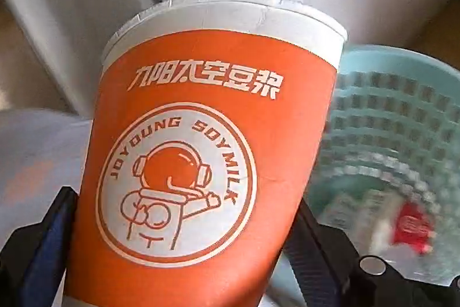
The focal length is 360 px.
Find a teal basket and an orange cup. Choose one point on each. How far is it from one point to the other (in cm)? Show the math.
Teal basket: at (409, 126), depth ~ 35.2 cm
Orange cup: at (216, 87), depth ~ 9.5 cm
Gap across the image ~ 25.4 cm
Depth gap = 35.2 - 9.5 = 25.7 cm
Distance = sqrt(gap across the image**2 + depth gap**2) = sqrt(25.4**2 + 25.7**2) = 36.1 cm
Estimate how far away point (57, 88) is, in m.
1.23
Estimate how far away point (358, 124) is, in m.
0.40
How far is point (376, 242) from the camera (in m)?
0.34
